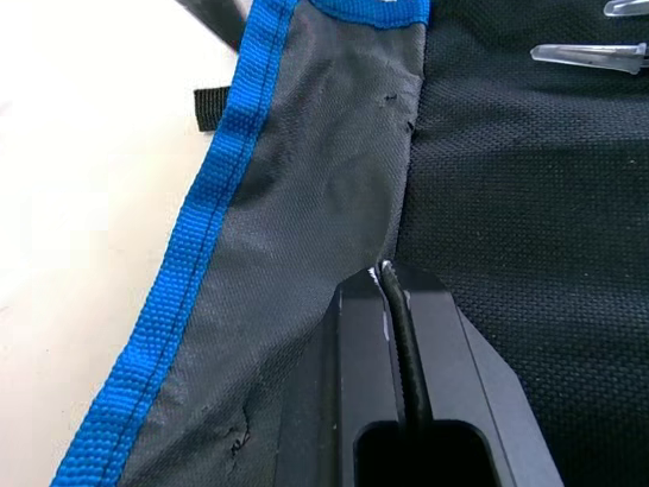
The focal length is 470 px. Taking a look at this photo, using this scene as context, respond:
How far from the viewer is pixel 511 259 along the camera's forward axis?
9.8 centimetres

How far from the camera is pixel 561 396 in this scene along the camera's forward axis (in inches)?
3.20

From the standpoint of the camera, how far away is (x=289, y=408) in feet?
0.204

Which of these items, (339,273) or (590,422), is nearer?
(590,422)

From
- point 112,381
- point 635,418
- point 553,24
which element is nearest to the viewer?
point 635,418

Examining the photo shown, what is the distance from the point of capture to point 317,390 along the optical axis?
0.061 meters

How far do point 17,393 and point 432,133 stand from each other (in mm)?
111

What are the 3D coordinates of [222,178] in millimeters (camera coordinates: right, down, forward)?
(-25, -16, 118)

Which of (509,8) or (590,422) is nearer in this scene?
(590,422)

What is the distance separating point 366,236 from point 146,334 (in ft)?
0.173

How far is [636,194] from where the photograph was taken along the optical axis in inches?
3.77

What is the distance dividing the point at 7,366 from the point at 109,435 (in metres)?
0.033

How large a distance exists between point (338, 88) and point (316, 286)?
61 millimetres

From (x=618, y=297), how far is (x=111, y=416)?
99 millimetres

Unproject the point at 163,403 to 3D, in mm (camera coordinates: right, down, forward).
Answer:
(-32, 32, 93)

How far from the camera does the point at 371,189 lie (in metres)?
0.116

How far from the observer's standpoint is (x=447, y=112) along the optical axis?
12.2 cm

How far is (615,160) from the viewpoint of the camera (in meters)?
0.100

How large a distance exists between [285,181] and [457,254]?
1.86 inches

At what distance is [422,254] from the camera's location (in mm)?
105

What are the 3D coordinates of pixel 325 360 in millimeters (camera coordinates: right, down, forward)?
(0, 16, 65)

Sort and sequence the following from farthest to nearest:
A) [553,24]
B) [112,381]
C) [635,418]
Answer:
[553,24]
[112,381]
[635,418]
